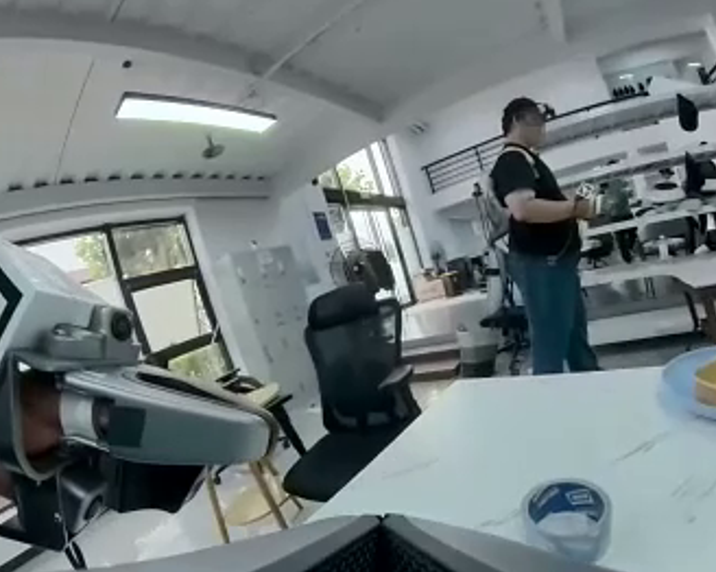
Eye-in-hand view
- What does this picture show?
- A bright, white-walled workspace seen over a white tabletop, with a black mesh office chair, a robotic device on the left and a person in a black T-shirt and jeans standing in the background.
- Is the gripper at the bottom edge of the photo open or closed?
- The gripper appears closed, with its two dark jaws meeting in the middle.
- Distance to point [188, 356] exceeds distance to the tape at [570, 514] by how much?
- approximately 3.35 metres
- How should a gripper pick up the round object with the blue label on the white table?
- Grip its outer sides gently, then lift.
